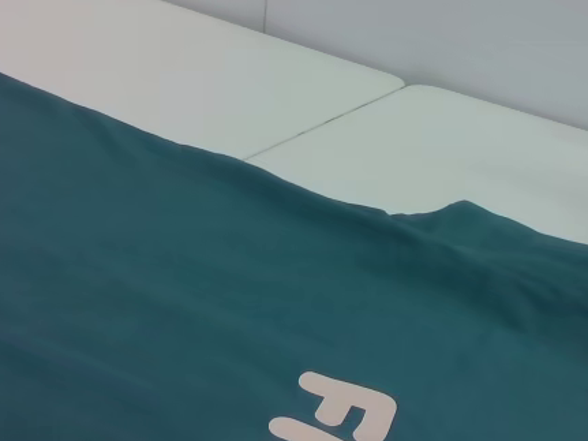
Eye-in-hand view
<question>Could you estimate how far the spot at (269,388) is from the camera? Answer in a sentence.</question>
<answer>That's 14.8 inches.</answer>
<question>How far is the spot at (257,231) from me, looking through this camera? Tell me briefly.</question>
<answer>Around 19.9 inches.</answer>
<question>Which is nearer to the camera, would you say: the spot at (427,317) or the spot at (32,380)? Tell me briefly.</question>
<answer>The spot at (32,380), by the look of it.</answer>
